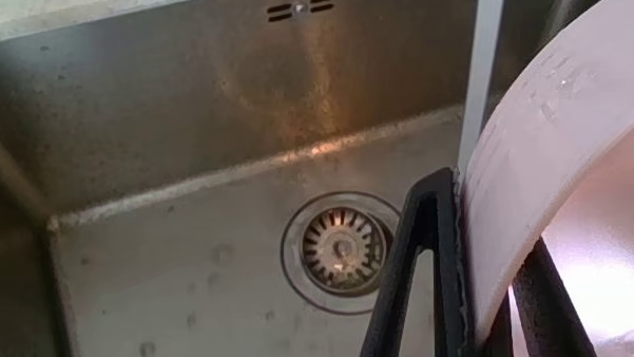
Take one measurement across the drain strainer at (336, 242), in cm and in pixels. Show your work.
True span ≈ 10.3 cm
Opposite edges: (318, 306), (351, 192)
Span in the image = √((351 - 318)² + (306 - 192)²) = 119 px
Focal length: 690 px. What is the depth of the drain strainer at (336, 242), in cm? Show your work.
Depth = focal length · true span / span in the image = 690 · 10.3 / 119 = 59.7 cm
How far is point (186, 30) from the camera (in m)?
0.449
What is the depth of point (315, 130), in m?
0.579
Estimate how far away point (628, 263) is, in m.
0.168
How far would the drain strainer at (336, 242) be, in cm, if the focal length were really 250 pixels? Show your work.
Depth = focal length · true span / span in the image = 250 · 10.3 / 119 = 21.6 cm
